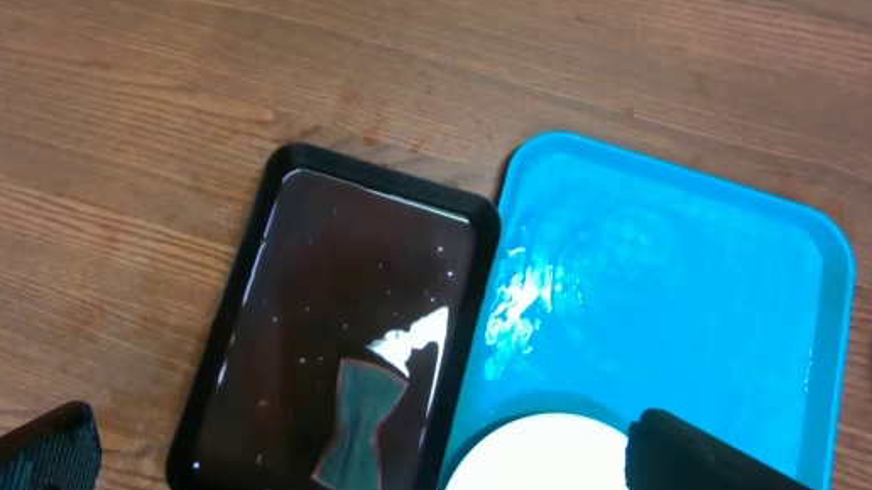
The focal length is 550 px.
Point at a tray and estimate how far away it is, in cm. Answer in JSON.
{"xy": [673, 281], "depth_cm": 45.8}
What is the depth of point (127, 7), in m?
0.48
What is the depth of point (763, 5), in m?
0.52
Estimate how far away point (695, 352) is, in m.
0.45
